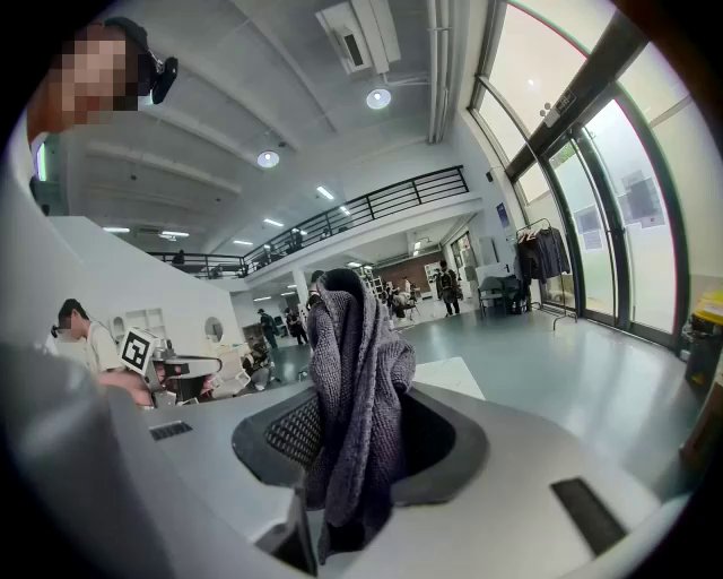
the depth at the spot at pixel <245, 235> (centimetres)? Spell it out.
Five hundred seventy-two centimetres
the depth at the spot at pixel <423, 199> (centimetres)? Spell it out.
Three hundred ninety-six centimetres
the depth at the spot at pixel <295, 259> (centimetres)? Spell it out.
Four hundred sixty-eight centimetres
